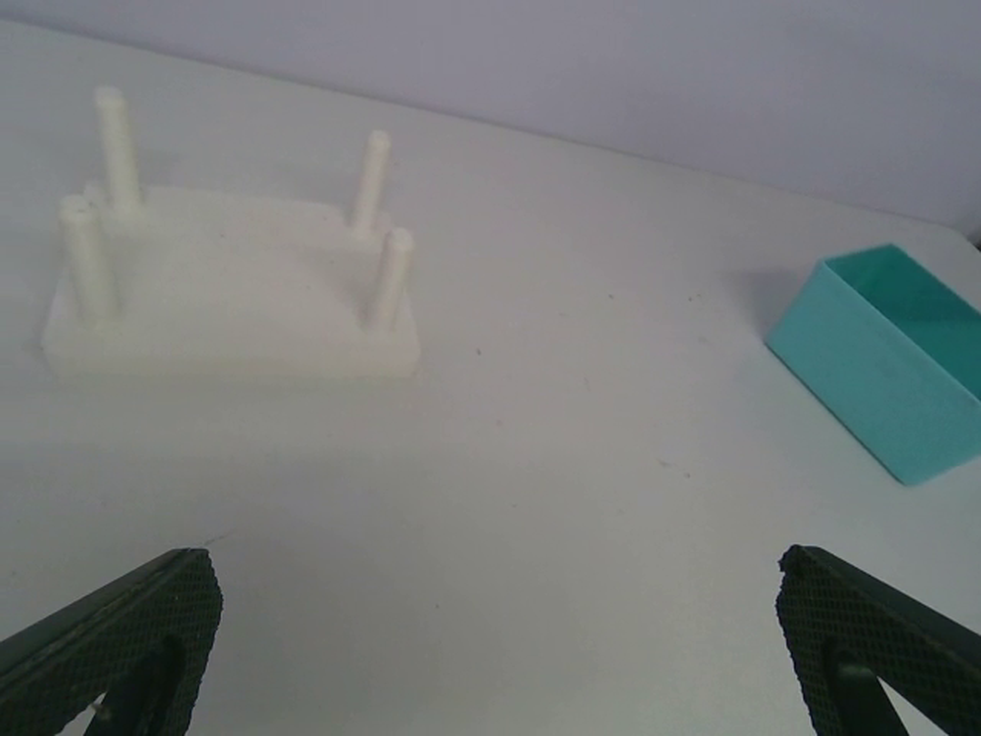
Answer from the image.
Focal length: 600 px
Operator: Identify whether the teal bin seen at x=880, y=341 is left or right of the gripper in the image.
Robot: right
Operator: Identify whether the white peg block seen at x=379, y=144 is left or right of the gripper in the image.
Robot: left
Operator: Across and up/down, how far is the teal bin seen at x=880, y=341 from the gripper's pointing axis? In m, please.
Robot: 0.235 m right, then 0.064 m down
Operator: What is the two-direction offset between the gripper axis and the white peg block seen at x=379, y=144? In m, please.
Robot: 0.056 m left, then 0.046 m up
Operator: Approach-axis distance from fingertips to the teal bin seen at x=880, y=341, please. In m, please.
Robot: about 0.261 m
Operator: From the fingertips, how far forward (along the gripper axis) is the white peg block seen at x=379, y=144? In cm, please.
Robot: about 25.2 cm
